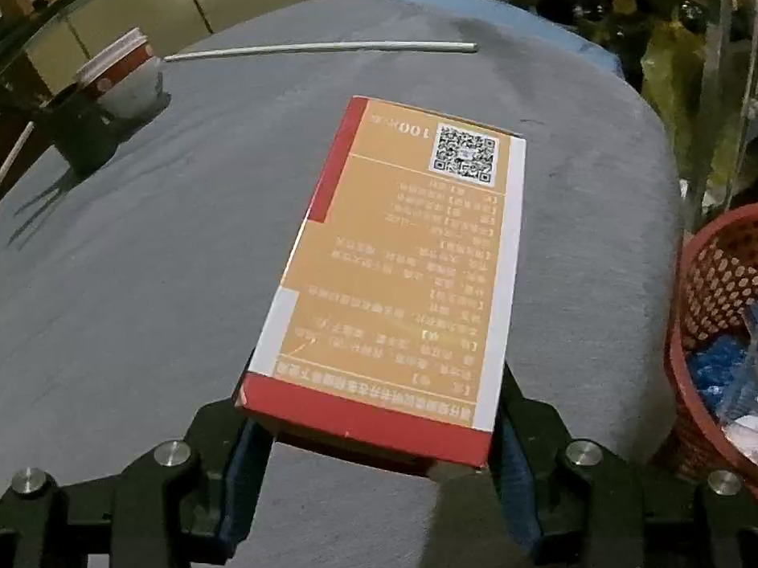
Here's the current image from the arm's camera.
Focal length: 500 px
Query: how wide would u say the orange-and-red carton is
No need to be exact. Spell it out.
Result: Four centimetres.
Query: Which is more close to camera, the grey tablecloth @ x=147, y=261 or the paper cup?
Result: The grey tablecloth.
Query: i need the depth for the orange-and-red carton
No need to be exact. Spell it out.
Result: Nine centimetres.
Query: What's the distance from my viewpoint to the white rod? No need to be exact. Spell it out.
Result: Forty-nine centimetres.
